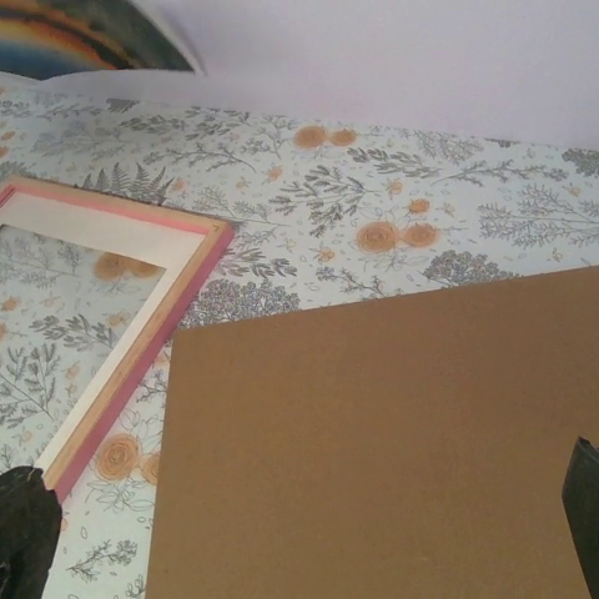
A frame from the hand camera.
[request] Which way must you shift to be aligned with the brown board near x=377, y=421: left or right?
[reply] right
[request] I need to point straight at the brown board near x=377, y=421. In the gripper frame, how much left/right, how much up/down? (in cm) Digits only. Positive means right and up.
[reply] (5.0, -18.5)
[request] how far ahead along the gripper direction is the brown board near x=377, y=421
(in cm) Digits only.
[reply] 26.2
